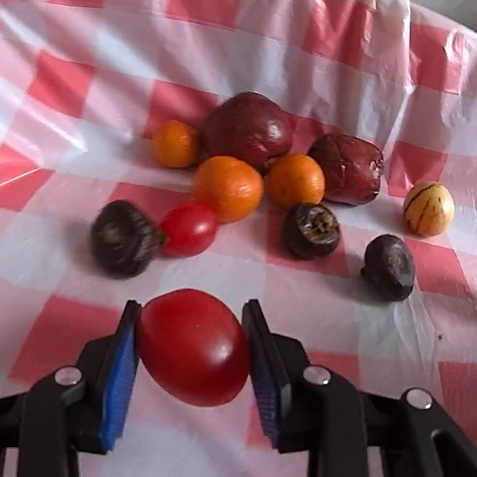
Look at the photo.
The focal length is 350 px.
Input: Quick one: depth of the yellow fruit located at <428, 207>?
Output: 0.222 m
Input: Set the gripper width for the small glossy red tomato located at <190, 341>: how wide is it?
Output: 0.031 m
